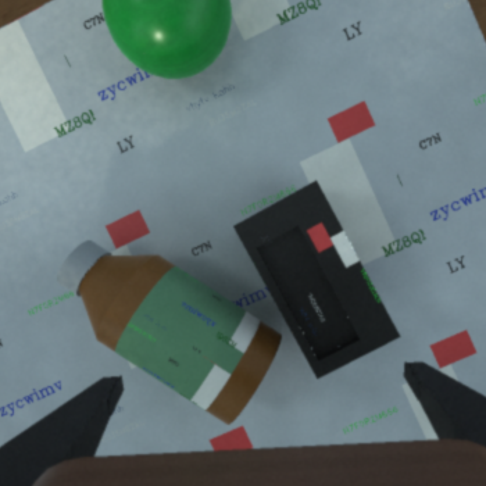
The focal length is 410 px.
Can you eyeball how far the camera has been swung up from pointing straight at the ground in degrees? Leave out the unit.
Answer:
6
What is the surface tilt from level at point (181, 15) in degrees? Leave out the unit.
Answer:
37
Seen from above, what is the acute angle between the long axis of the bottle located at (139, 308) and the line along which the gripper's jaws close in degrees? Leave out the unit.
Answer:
35
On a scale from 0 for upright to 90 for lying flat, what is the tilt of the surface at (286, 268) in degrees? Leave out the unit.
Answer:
90
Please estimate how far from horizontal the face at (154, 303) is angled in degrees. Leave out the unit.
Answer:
28
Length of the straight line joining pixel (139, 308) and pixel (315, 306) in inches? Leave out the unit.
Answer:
4
